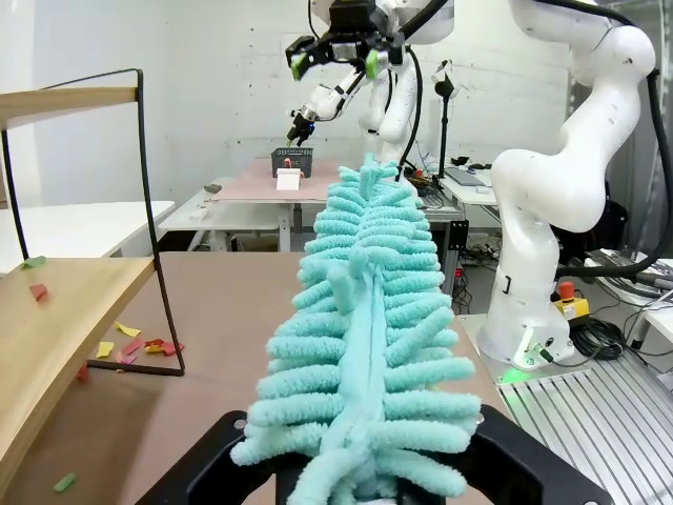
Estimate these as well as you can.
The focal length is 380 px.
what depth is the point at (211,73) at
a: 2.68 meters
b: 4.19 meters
a
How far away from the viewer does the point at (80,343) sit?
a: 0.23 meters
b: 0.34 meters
a
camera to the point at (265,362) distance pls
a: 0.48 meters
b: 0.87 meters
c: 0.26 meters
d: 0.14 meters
a
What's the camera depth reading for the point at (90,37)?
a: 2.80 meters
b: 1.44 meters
b
